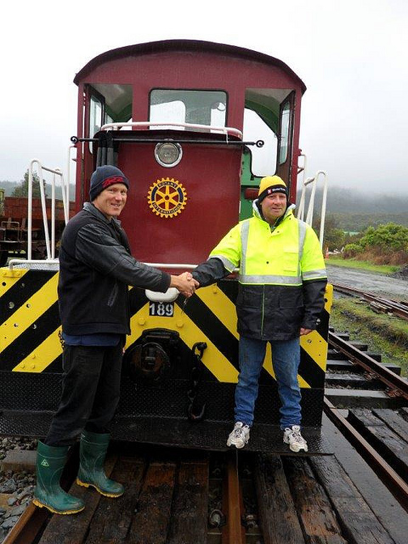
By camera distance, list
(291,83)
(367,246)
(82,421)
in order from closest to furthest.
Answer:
(82,421)
(291,83)
(367,246)

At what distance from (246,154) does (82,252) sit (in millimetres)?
2739

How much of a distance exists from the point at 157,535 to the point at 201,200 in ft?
7.86

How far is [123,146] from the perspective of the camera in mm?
3637

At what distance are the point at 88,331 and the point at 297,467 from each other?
1.79m

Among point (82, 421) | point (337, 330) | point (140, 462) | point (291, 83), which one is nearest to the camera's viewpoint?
point (82, 421)

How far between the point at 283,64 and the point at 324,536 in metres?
3.63

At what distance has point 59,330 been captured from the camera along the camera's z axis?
10.7 feet

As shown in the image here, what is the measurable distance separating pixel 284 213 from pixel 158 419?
67.0 inches

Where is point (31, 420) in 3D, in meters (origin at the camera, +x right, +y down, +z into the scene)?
(-1.20, 1.03, 3.14)

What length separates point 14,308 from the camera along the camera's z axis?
3.23 m

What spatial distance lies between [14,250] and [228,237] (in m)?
15.0

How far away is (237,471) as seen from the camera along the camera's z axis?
2.98 m

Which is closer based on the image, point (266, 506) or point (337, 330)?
point (266, 506)

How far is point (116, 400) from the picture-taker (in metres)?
2.82

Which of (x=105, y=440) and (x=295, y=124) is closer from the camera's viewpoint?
(x=105, y=440)

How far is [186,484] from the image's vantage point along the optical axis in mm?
2828

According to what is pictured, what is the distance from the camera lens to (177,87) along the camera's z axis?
4.09 meters

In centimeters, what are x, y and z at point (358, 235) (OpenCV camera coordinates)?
(1499, -351, 4384)

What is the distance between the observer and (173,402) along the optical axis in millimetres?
3268

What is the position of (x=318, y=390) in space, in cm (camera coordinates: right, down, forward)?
(83, 86, 327)

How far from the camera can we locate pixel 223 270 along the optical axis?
3016mm

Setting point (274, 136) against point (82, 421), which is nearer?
point (82, 421)
